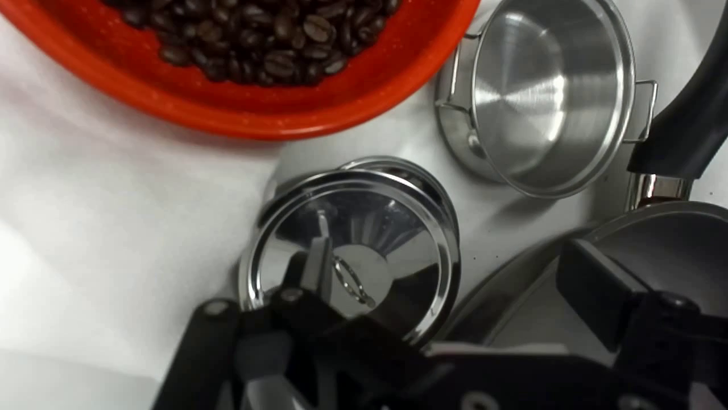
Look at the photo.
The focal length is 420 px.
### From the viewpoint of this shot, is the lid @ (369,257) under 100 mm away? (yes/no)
No.

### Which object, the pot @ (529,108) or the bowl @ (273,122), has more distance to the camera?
pot

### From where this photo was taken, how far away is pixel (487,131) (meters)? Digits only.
0.217

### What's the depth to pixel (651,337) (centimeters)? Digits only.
9.3

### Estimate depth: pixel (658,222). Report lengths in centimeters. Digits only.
22.3

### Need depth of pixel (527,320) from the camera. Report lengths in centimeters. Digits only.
24.4

